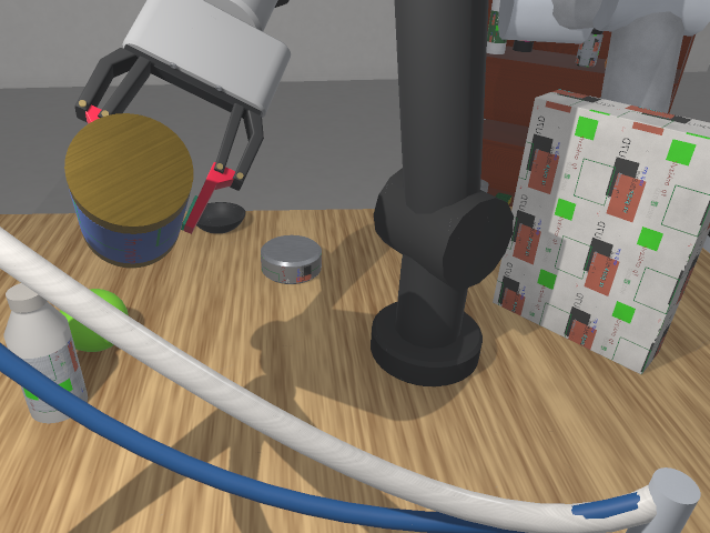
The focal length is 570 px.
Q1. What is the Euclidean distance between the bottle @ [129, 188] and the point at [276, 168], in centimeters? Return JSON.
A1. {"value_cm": 250.2}

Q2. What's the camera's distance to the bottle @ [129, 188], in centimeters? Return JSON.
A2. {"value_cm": 31.0}

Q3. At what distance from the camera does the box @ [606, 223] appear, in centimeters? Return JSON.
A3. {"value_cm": 61.7}

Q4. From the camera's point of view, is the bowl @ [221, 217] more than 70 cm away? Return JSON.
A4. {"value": true}

